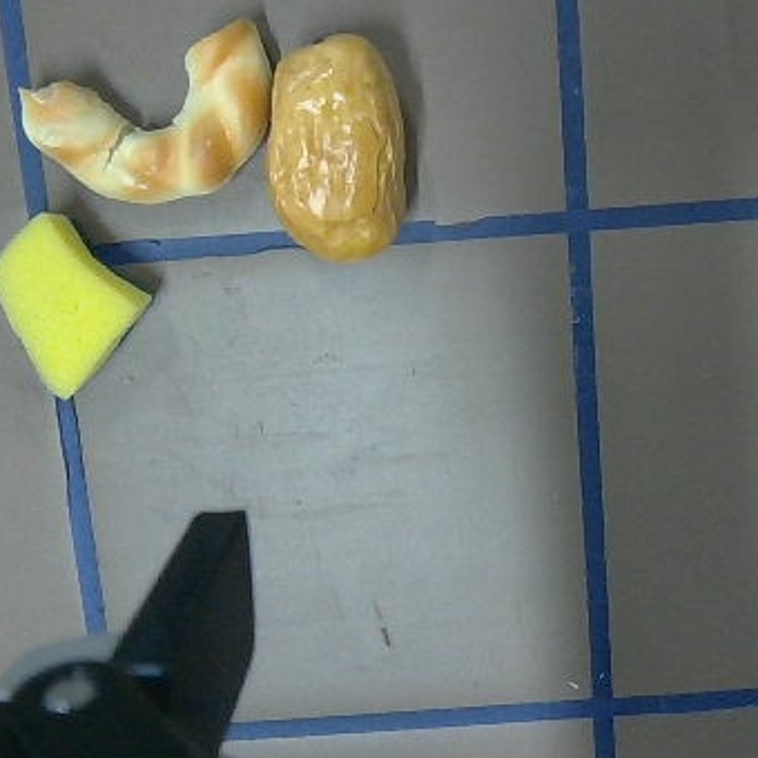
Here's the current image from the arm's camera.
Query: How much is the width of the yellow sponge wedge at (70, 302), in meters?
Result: 0.061 m
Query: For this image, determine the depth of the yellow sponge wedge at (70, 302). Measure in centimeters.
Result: 43.0 cm
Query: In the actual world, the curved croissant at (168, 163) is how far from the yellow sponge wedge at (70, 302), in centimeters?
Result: 7.2 cm
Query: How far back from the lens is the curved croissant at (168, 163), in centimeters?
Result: 42.0 cm
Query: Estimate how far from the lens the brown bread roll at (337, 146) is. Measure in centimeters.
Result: 39.6 cm
